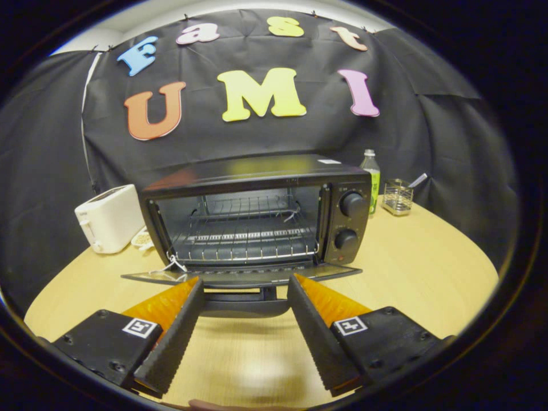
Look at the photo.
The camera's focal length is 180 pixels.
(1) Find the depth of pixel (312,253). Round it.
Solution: The depth is 11 inches.
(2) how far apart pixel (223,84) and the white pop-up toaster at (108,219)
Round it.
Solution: 29 inches or so.
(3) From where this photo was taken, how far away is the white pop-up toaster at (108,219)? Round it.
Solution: Somewhere near 12 inches.
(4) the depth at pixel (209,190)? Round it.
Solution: Estimated at 9 inches.
